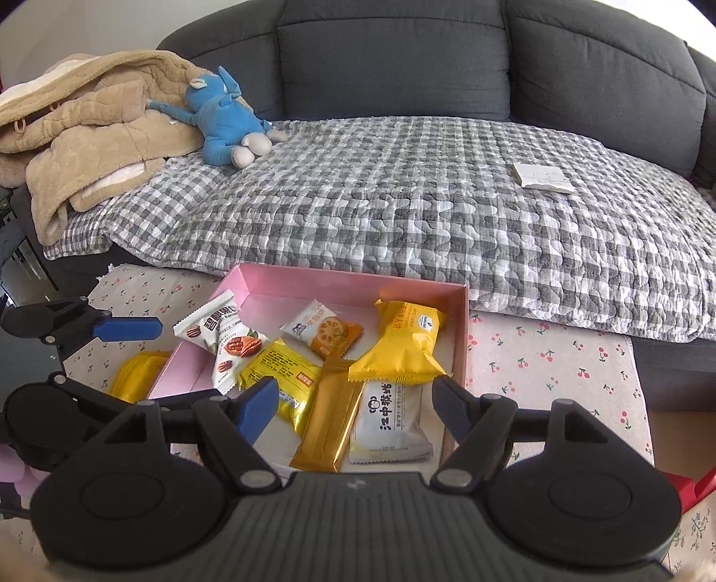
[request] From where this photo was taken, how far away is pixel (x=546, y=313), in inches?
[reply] The depth is 11.8 in.
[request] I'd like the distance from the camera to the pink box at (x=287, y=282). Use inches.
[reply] It's roughly 14.2 in from the lens.
